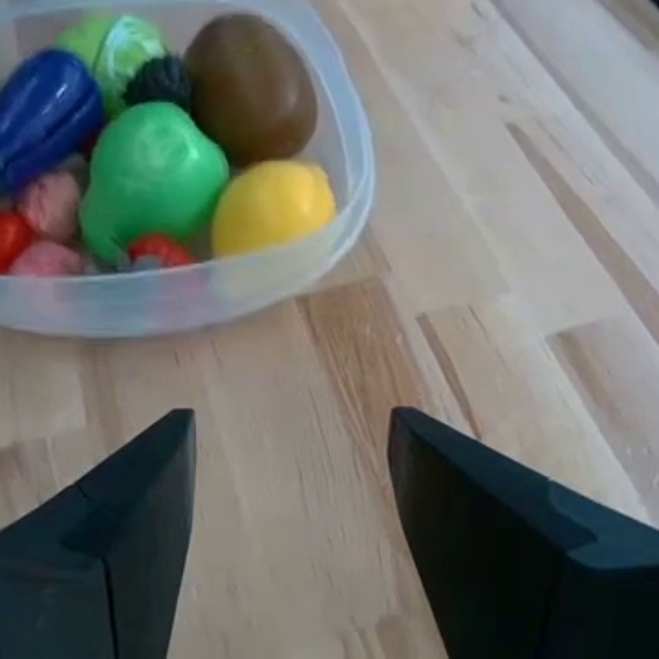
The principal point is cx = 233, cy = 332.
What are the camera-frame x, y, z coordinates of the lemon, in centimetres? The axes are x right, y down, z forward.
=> [1.0, -4.3, 20.5]
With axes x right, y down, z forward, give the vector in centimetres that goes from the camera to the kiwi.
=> [0.3, -9.5, 22.5]
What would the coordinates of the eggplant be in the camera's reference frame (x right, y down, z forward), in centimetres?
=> [-7.5, -7.7, 20.6]
